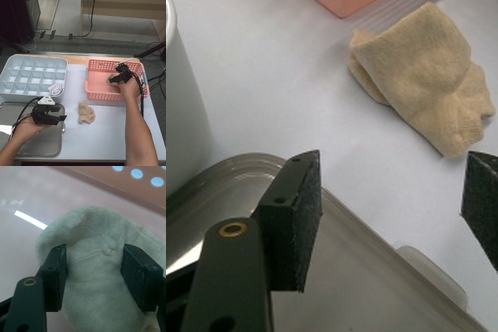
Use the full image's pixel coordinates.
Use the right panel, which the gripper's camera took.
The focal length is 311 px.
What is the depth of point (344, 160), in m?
0.175
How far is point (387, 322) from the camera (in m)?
0.140
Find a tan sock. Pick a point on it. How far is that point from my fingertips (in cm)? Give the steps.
Where the fingertips would meet: at (389, 176), depth: about 11.2 cm
Tan sock: at (427, 78), depth: about 17.5 cm
Ahead = object depth - fingertip depth = 17.5 - 11.2 = 6.3 cm
Right of the fingertips: about 2.7 cm
Down from the fingertips: about -5.4 cm
Total distance = sqrt(ahead^2 + right^2 + down^2) = sqrt(6.3^2 + 2.7^2 + (-5.4)^2) = 8.7 cm
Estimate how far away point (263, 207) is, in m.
0.073
